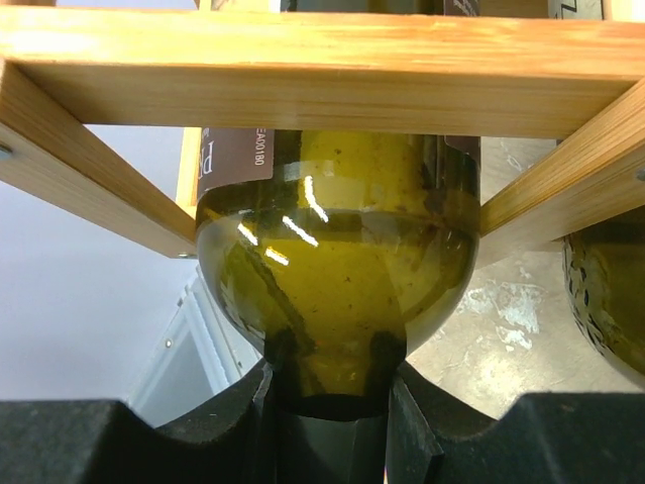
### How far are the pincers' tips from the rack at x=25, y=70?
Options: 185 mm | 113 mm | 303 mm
113 mm

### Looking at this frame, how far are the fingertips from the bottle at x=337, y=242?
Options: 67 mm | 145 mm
67 mm

